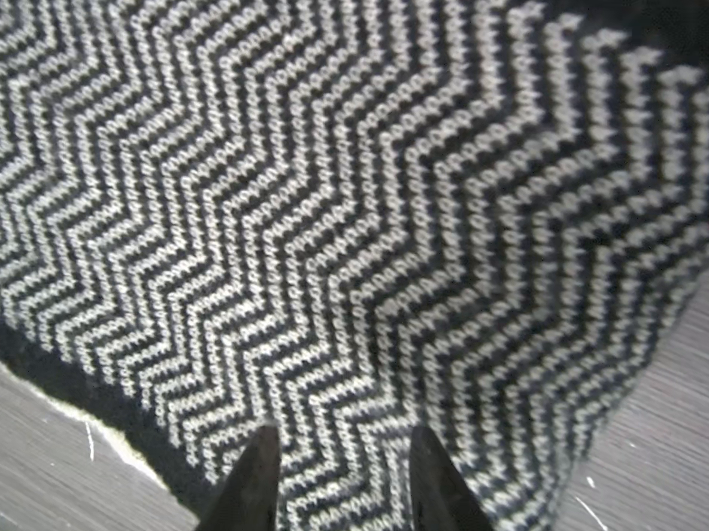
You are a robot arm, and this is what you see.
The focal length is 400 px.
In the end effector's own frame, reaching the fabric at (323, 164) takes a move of one centimetre to the left, four centimetres up and six centimetres forward.
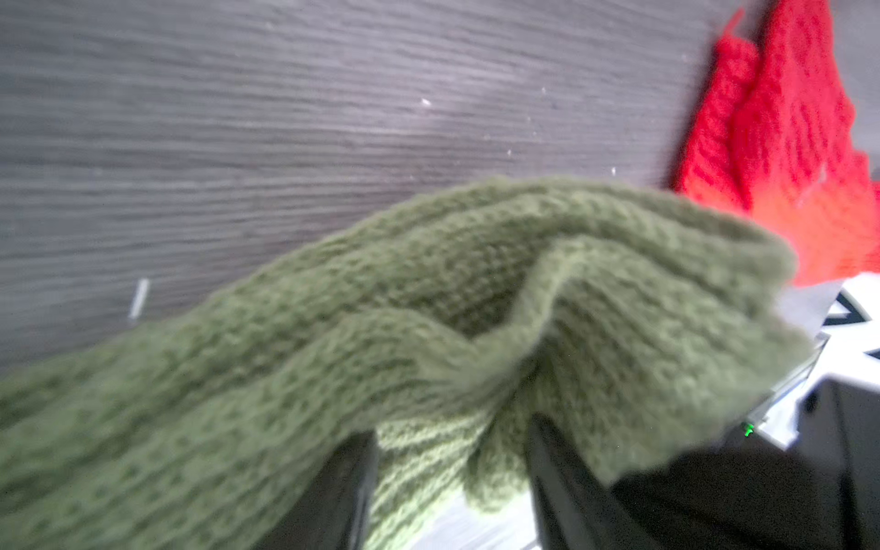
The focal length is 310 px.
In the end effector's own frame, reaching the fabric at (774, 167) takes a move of seventeen centimetres to the right, six centimetres up and ten centimetres forward.
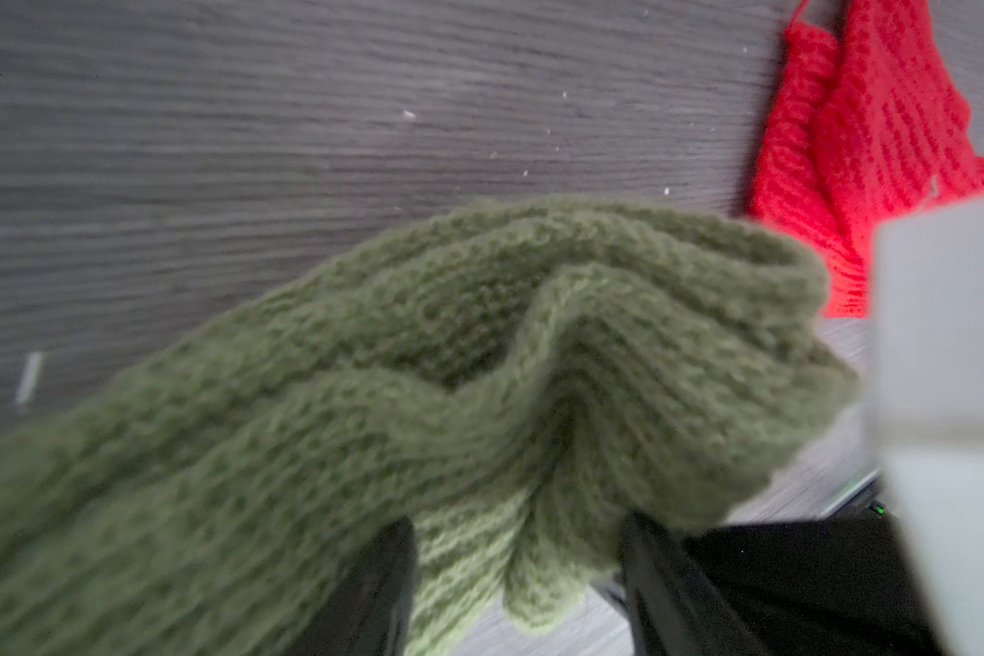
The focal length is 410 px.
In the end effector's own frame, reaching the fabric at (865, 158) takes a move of fourteen centimetres to the right, seven centimetres up and ten centimetres forward.
